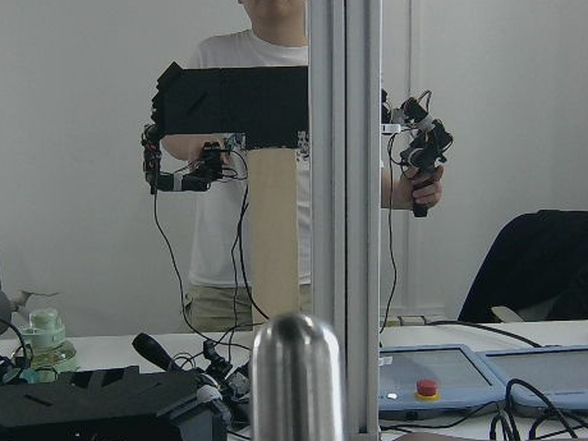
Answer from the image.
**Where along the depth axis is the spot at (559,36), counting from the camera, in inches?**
about 93.9 in

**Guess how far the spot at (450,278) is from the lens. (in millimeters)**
about 2484 mm

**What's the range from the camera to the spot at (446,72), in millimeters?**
about 2384 mm

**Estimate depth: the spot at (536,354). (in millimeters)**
about 1037 mm

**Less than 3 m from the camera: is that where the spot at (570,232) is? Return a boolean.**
true

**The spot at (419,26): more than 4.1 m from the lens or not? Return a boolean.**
false

